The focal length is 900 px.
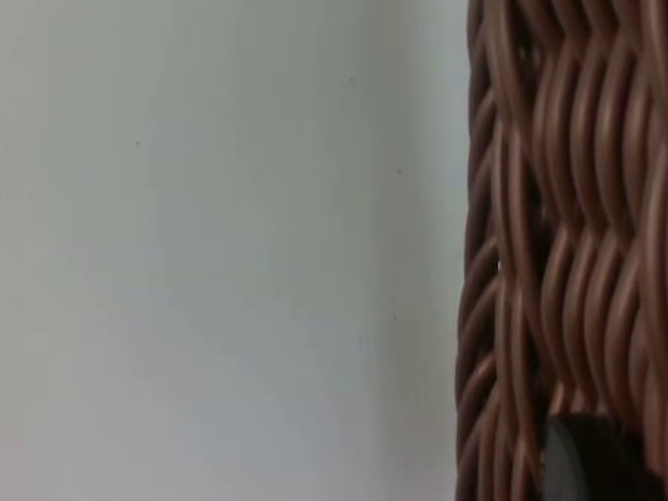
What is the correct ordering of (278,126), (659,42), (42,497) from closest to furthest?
1. (659,42)
2. (42,497)
3. (278,126)

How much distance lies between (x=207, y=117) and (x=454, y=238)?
0.120 meters

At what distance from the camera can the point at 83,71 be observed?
305 mm

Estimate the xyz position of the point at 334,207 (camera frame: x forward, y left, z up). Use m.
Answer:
(0.355, 0.000, 0.017)

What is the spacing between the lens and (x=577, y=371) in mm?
119

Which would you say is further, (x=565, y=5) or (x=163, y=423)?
(x=163, y=423)

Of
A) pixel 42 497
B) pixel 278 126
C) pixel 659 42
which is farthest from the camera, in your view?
pixel 278 126

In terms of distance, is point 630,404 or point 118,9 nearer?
point 630,404

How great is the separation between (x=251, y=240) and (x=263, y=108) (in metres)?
0.050

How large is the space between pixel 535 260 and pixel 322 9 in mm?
249

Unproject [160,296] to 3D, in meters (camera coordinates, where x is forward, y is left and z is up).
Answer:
(0.318, 0.061, -0.016)

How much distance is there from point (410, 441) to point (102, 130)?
0.570ft

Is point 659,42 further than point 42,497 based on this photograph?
No

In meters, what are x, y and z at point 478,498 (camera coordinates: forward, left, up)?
(0.144, -0.022, -0.039)

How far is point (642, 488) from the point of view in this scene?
95 mm

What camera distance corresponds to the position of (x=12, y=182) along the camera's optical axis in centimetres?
29.3

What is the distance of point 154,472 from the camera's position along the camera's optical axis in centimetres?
31.6

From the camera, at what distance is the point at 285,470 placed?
0.342 metres

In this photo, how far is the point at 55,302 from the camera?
11.78 inches

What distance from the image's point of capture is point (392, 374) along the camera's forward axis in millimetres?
367

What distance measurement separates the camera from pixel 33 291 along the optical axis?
0.296 m

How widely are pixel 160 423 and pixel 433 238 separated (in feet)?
0.446

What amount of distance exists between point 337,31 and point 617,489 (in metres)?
0.286
